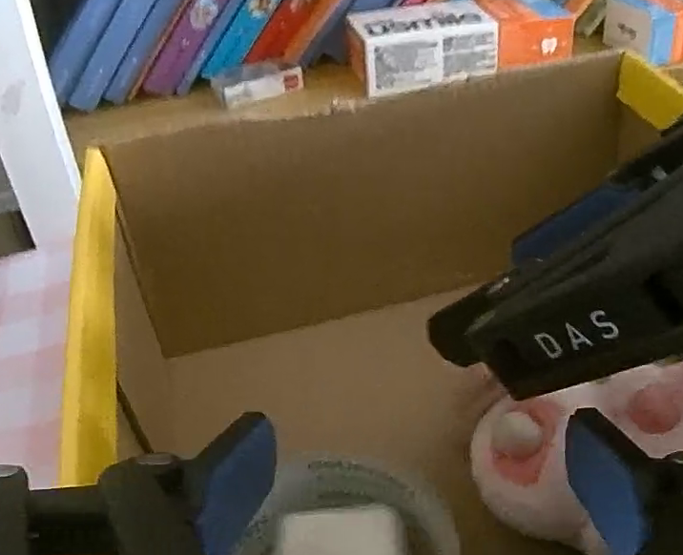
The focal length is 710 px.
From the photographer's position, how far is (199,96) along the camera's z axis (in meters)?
0.465

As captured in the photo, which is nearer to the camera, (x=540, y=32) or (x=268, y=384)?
(x=268, y=384)

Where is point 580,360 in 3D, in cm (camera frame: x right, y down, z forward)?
(4.4, 1.6, 12.6)

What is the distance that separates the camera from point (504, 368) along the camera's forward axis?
142 mm

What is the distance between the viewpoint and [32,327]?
36.7 centimetres

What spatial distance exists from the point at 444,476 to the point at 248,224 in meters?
0.132

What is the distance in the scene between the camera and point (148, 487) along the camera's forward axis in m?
0.095

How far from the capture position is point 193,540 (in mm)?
81

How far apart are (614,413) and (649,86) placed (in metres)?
0.153

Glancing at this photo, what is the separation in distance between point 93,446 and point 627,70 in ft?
0.870

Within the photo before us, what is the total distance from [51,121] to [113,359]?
229 mm

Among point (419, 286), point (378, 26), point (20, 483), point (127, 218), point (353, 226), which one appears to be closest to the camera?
point (20, 483)

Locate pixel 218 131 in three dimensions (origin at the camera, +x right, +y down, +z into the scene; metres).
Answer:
(-0.049, -0.057, 0.274)

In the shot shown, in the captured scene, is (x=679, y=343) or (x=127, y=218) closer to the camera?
(x=679, y=343)

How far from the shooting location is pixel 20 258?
416mm

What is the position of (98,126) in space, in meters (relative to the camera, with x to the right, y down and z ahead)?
(-0.166, -0.100, 0.456)

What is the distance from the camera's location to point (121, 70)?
0.457m

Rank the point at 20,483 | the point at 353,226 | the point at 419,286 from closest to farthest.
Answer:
1. the point at 20,483
2. the point at 353,226
3. the point at 419,286

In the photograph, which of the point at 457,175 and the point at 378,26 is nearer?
the point at 457,175

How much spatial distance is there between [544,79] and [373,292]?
0.421ft

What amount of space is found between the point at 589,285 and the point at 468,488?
0.570 feet

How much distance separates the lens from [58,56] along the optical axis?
17.35 inches

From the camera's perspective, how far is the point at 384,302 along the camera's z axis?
13.75 inches
